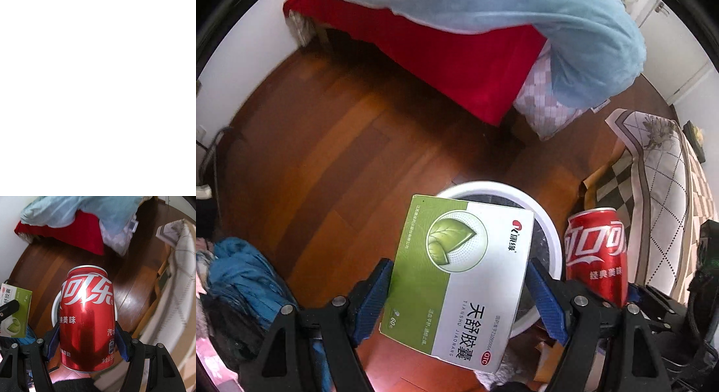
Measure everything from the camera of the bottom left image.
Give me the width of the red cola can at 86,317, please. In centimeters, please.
5.9 cm

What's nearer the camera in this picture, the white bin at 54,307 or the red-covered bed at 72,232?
the white bin

